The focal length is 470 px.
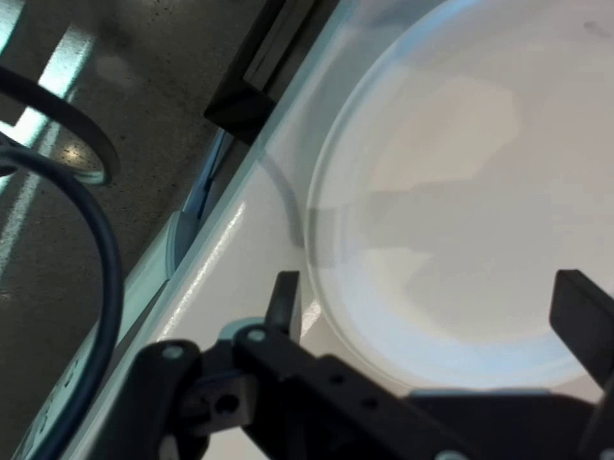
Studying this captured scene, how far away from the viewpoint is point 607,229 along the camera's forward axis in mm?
241

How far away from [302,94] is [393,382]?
172 mm

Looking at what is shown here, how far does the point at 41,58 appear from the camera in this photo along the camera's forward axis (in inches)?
38.87

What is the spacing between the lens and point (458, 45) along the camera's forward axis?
0.605 ft

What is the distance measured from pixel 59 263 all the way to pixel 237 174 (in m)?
1.122

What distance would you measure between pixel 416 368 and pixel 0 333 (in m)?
1.332

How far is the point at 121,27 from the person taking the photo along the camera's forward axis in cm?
96.9

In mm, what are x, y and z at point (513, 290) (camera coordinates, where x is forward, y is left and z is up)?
(254, -115, -34)

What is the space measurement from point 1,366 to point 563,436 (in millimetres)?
1537

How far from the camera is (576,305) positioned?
0.454ft

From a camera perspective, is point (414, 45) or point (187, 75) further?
point (187, 75)

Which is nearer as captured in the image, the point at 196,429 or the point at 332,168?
the point at 196,429

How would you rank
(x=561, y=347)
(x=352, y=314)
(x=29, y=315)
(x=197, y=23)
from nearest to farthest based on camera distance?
(x=352, y=314) → (x=561, y=347) → (x=197, y=23) → (x=29, y=315)

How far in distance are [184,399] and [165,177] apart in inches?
41.63

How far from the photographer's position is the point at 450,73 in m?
0.195

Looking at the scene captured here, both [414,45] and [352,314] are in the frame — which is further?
[352,314]

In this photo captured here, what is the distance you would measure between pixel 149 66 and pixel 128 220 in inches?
14.23

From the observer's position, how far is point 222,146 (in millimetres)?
470

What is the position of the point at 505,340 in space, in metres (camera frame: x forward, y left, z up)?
(0.270, -0.118, -0.066)

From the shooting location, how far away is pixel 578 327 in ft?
0.451

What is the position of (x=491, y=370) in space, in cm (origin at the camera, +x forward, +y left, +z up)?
(27.6, -11.2, -8.5)

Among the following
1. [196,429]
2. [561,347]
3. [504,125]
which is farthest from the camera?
[561,347]

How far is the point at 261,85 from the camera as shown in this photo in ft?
1.023
